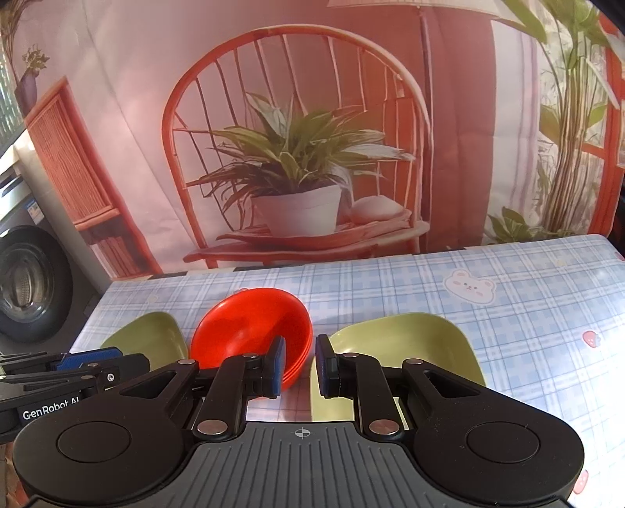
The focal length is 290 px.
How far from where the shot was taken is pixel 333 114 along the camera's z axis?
1.191 ft

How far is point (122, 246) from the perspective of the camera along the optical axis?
21.85 inches

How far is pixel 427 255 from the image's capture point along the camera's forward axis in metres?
0.379

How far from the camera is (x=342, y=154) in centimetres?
40.5

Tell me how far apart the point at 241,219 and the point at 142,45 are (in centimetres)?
35.2

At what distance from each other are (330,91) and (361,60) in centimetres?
6.3

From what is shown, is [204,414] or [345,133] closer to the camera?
[204,414]

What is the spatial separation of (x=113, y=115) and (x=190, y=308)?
0.353m

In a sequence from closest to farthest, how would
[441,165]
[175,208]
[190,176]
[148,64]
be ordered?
[148,64] → [441,165] → [190,176] → [175,208]

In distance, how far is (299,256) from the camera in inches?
21.15

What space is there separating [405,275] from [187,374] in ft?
1.074

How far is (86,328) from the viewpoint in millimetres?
422

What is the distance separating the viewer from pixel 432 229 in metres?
0.491

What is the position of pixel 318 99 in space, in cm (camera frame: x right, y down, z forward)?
(2.7, -23.7, 35.0)

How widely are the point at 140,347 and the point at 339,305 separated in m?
0.273

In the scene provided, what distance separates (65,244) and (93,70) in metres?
1.129

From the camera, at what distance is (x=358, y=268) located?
39.1 centimetres

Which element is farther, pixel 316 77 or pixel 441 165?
pixel 441 165

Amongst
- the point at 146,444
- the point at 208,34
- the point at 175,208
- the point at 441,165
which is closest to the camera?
the point at 146,444

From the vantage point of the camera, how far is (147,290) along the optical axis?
0.466 metres

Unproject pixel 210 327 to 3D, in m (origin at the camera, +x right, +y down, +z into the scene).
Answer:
(-0.092, 0.057, 0.293)

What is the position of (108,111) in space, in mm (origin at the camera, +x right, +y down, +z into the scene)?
(-320, -271, 358)

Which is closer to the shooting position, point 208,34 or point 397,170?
point 208,34
